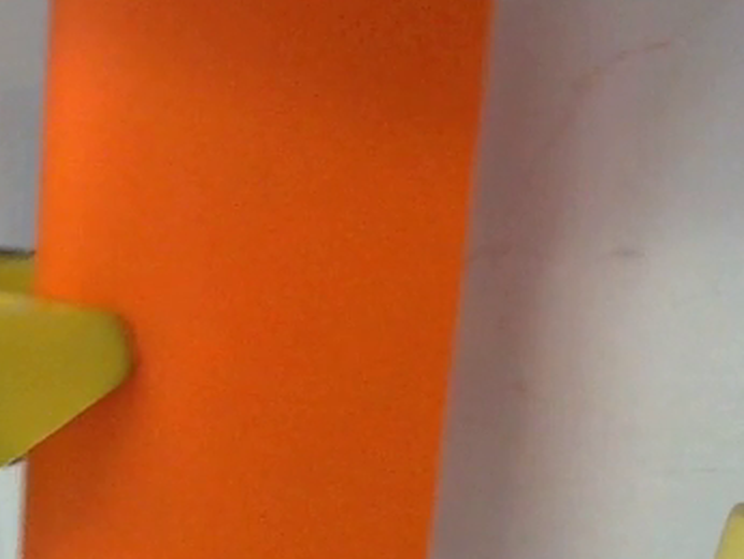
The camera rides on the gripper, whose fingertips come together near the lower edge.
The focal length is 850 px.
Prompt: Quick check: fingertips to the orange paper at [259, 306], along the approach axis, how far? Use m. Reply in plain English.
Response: In the gripper's forward direction, the gap from the tips to the orange paper at [259, 306] measures 0.076 m.

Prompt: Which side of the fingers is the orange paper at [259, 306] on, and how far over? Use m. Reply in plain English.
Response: Compared with the fingertips, the orange paper at [259, 306] sits off to the side by 0.008 m to the left.

